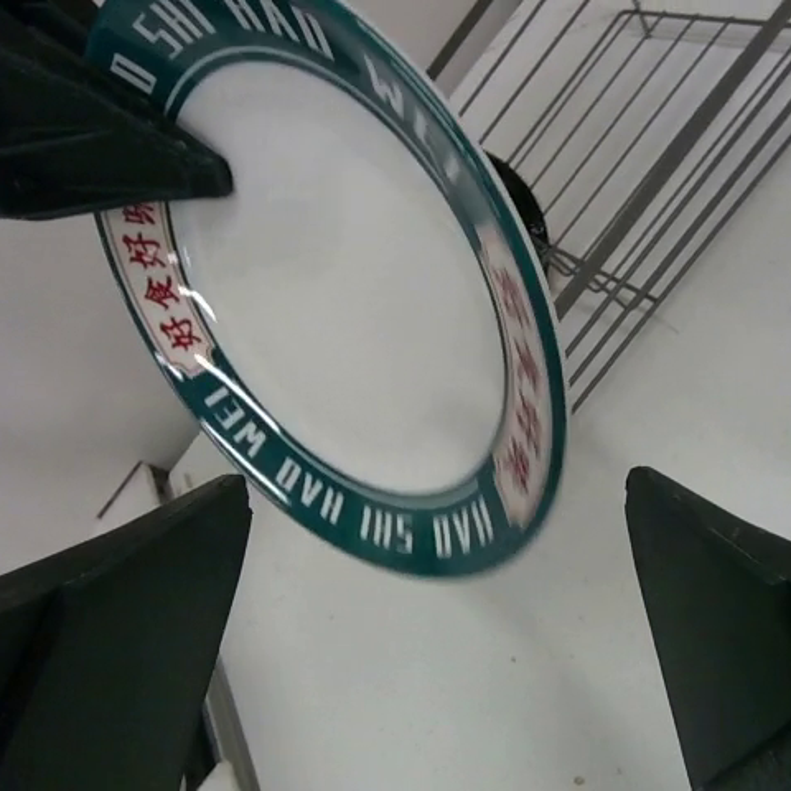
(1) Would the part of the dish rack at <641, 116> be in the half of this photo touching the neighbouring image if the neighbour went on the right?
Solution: yes
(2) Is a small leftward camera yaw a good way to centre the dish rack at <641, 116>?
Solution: no
